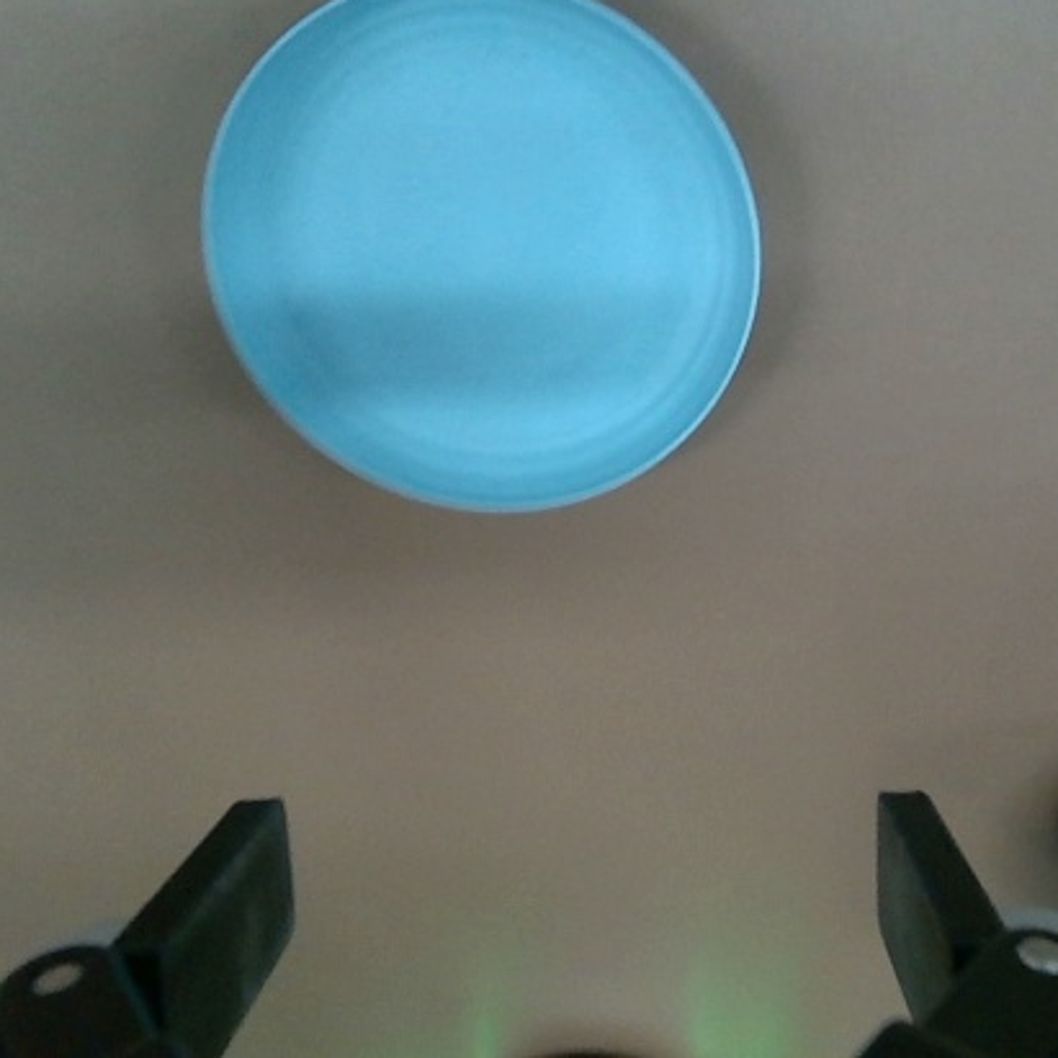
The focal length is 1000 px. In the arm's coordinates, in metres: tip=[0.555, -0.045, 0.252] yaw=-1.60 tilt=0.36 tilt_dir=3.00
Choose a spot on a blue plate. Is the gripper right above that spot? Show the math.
Blue plate: at (482, 235)
Going straight down, the gripper lands at: (643, 301)
Gap right in the image ≈ -0.061 m
Gap up in the image ≈ 0.026 m
Image right, in the arm's axes = (cos(yaw), sin(yaw)) = (cos(-1.60), sin(-1.60)) = (-0.029, -1.000)
Image up, in the arm's axes = (-sin(yaw), cos(yaw)) = (1.000, -0.029)
Move = gap right × image right + gap up × image up = -0.061 × (-0.029, -1.000) + 0.026 × (1.000, -0.029) = (0.028, 0.060) m
Goal = tip + move = (0.555, -0.045) + (0.028, 0.060) = (0.583, 0.015) m
Distance to move = √(0.028² + 0.060²) = 0.066 m
Lined up (within 0.02 m)? 0.066 ≥ 0.02, so no
